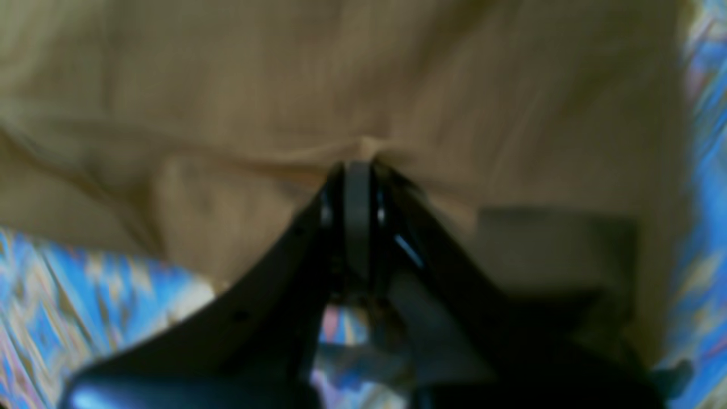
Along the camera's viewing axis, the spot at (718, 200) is 10.9 cm out.
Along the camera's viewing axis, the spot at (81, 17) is 15.4 cm out.
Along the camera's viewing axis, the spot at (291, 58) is 13.3 cm out.
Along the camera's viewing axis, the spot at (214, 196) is 14.7 cm out.
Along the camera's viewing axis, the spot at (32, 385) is 18.8 cm out.
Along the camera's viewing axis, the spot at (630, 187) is 11.9 cm out.
